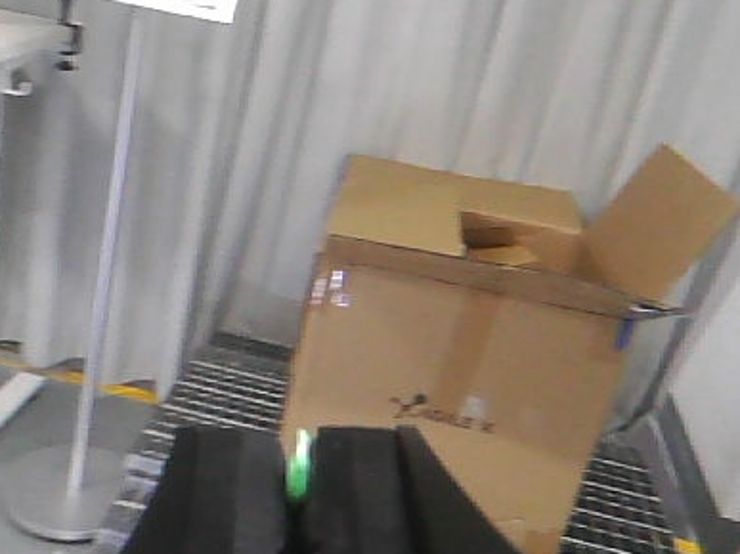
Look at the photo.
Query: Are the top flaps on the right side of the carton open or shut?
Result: Open
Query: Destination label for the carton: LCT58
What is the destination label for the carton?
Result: LCT58
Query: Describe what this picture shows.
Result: A large brown cardboard box stands on a dark grid-like surface in front of pale grey curtains, with a thin pole on a round base to the left and dark gripper jaws at the bottom.
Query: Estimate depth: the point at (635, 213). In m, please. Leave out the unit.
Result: 1.71
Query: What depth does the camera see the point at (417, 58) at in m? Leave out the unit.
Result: 1.95
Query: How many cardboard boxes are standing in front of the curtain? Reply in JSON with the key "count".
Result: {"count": 1}
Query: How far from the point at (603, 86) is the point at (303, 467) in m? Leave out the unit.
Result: 1.93
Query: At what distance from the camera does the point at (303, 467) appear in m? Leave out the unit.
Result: 0.11
